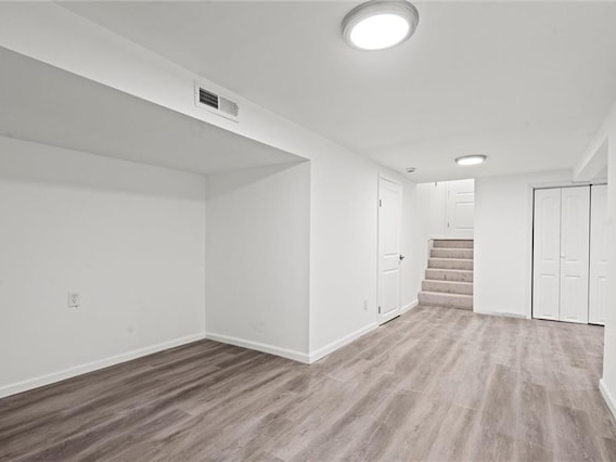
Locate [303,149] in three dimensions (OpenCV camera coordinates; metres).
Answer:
(-0.05, -0.79, 3.33)

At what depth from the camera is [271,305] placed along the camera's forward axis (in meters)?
3.76

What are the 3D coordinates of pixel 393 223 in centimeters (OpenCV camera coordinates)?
(131, -11, 528)

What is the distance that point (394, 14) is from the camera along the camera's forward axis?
163cm

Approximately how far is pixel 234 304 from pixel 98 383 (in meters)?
1.53

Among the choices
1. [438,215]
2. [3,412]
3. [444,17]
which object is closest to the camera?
[444,17]

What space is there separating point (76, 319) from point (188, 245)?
140 cm

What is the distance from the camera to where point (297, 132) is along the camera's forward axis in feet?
10.6

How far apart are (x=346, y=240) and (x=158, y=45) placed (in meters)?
2.76

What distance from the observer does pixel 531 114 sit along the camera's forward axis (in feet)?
9.51

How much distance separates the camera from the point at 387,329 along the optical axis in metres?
4.74

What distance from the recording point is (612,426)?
227 cm

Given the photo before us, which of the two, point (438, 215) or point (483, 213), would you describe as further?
point (438, 215)

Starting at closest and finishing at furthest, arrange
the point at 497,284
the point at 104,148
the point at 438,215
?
the point at 104,148 → the point at 497,284 → the point at 438,215

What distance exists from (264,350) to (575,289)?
4691mm

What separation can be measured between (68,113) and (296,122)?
1740mm

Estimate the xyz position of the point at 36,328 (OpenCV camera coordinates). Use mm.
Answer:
(-2239, 801, 2826)

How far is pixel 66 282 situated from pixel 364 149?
3.31 m

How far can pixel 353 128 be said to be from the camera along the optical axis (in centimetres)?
334

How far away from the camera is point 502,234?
560 centimetres

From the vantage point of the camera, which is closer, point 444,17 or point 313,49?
point 444,17

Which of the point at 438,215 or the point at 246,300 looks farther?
the point at 438,215

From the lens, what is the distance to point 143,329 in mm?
3648
